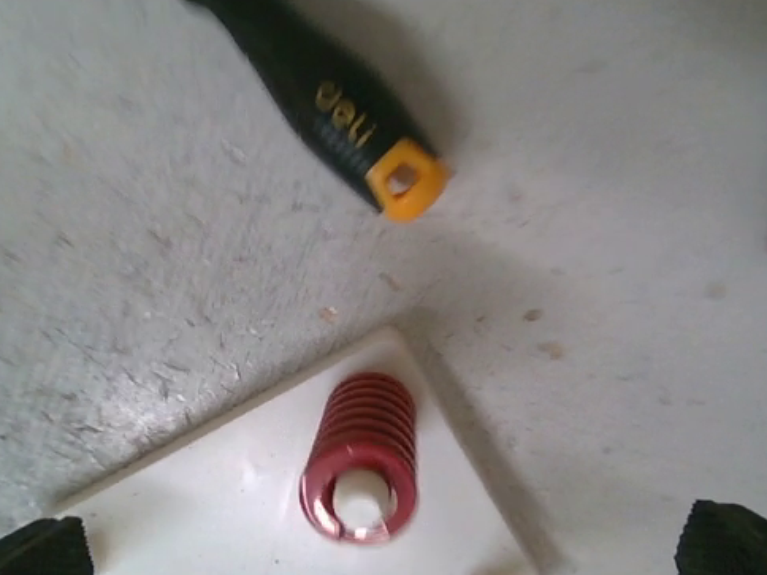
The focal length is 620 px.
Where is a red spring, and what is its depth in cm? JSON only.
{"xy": [366, 426], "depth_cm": 15.8}
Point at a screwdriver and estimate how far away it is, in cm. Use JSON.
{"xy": [335, 102], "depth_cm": 16.4}
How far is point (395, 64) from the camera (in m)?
0.19
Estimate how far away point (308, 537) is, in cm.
22.0
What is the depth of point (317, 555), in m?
0.22
